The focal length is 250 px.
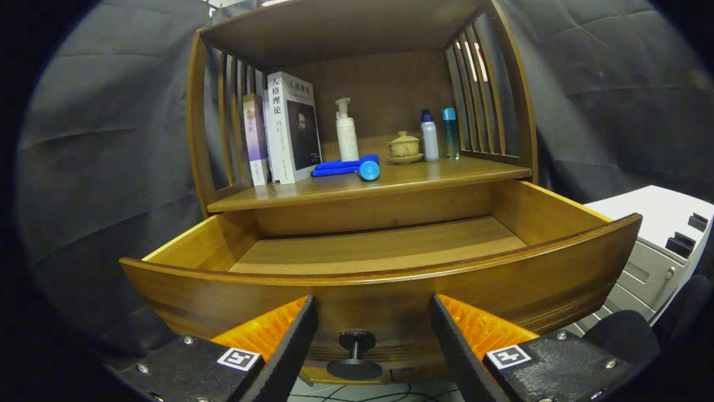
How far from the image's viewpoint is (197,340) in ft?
0.229

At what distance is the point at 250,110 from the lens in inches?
18.97

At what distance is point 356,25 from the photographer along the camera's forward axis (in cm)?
38.8

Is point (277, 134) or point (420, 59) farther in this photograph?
point (420, 59)

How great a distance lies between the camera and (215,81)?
34.91 inches

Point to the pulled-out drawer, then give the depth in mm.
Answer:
(380, 275), 147 mm

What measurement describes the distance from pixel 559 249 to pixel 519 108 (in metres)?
0.276

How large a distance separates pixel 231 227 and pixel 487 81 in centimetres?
58.9

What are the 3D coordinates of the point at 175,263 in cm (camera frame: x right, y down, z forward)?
(-23.0, 9.1, 23.9)

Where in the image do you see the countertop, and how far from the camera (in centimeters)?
(411, 179), 34.8 centimeters

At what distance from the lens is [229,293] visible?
0.516 ft

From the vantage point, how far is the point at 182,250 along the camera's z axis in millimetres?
262

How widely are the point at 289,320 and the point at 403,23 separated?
0.587m

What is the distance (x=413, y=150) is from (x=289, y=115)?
11.14 inches

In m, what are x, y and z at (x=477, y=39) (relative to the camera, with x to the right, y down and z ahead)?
(0.231, -0.363, 0.338)

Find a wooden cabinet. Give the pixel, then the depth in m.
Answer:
[365,27], 0.403 m

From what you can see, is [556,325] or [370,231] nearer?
[556,325]

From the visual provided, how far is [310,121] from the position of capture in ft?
1.854

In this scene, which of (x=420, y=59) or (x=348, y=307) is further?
(x=420, y=59)

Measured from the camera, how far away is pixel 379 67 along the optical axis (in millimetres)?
590

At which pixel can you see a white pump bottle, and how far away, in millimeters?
(346,130), 546 millimeters

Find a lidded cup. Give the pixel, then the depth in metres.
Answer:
(405,145), 0.525 metres
